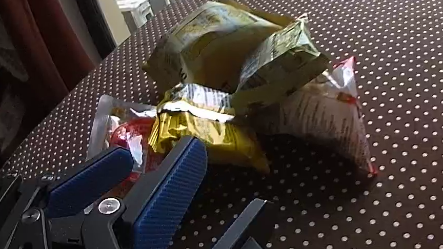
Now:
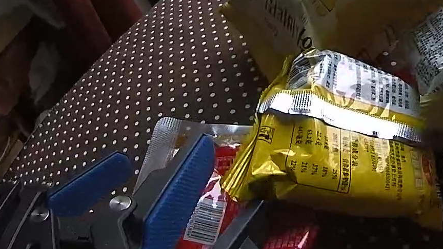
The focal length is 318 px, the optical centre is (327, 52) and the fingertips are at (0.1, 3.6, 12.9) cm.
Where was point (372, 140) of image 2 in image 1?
[216, 123]
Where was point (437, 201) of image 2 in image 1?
[261, 155]
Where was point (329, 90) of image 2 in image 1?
[191, 100]
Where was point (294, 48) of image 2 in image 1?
[178, 81]
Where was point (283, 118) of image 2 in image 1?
[171, 113]
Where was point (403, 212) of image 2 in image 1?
[242, 159]
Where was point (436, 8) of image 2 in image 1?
[257, 48]
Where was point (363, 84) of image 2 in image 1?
[208, 98]
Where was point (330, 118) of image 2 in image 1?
[194, 112]
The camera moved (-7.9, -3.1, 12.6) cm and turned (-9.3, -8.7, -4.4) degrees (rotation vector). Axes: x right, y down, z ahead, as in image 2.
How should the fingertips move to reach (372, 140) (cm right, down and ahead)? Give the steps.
Same point in image 1: (216, 123)
Lens distortion: too large to triangulate
Depth by eye ≈ 11.9 cm
Right of the camera = (x − centre x) × depth / focal length = (372 − 327) × 11.9 / 318 = 1.7 cm
Down from the camera = (y − centre y) × depth / focal length = (140 − 52) × 11.9 / 318 = 3.3 cm
From the fingertips = (right, down, depth) − fingertips = (1.7, 3.3, 11.9) − (0.1, 3.6, 12.9) = (1.6, -0.3, -1.0) cm
Between the fingers? yes
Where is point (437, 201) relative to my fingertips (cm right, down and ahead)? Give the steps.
Same point in image 1: (261, 155)
Lens distortion: too large to triangulate
Depth by eye ≈ 11.9 cm
Right of the camera ≈ 4.7 cm
Down from the camera ≈ 6.4 cm
From the fingertips = (right, down, depth) − fingertips = (4.7, 6.4, 11.9) − (0.1, 3.6, 12.9) = (4.6, 2.8, -1.0) cm
Between the fingers? no
